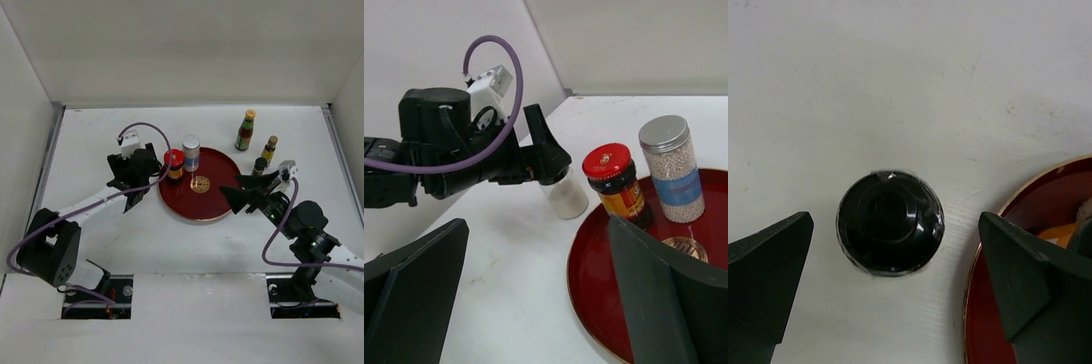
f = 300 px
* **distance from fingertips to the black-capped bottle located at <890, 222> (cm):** 2.9
